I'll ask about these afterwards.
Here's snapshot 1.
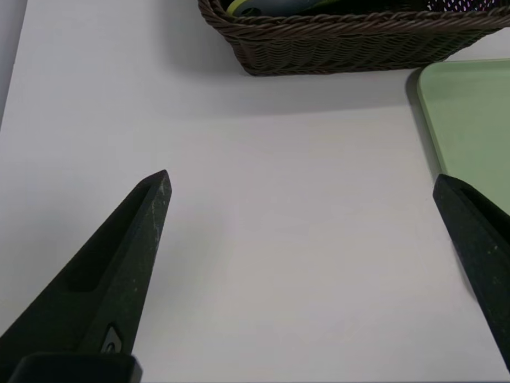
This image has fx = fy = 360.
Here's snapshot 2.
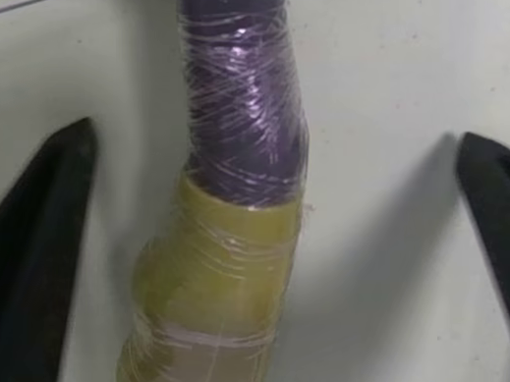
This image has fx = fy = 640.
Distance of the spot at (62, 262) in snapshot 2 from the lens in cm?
9.6 cm
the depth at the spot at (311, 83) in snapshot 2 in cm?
12.4 cm
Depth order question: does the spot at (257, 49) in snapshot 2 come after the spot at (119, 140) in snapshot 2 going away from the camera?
no
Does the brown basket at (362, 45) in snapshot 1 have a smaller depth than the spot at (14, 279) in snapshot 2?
no
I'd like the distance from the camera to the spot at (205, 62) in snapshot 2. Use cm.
9.1 cm
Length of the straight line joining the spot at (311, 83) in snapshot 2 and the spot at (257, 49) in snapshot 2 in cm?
3.5 cm
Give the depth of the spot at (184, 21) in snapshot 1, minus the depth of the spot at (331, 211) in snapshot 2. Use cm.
28.6 cm
